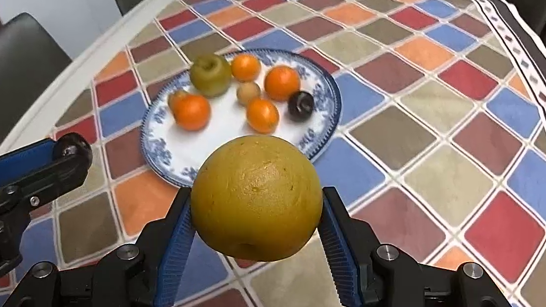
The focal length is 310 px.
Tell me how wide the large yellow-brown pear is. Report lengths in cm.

4.8 centimetres

